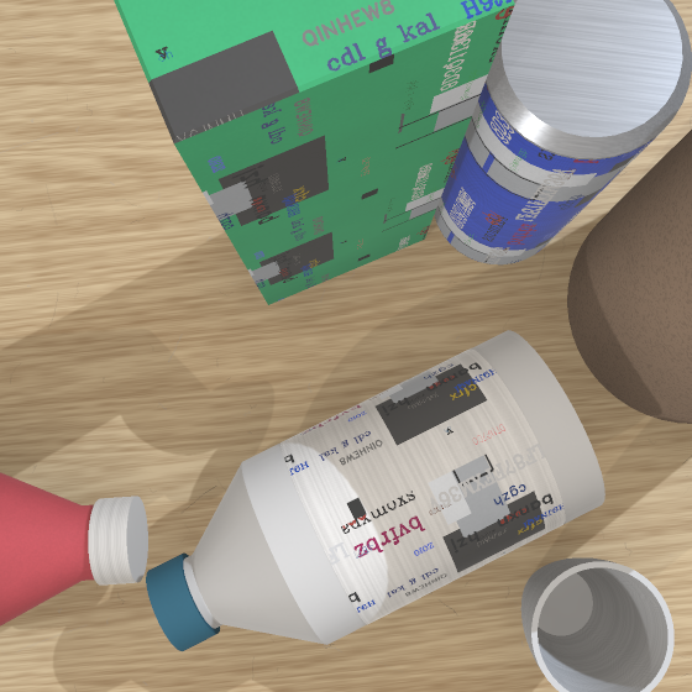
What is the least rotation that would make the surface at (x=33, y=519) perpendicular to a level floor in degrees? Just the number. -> 48
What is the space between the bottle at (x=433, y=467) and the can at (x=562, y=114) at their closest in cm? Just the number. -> 3.1
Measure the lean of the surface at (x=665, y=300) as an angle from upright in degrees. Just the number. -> 1
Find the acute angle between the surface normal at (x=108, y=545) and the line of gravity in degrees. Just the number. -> 0
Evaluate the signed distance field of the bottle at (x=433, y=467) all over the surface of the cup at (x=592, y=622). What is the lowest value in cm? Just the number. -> 1.1
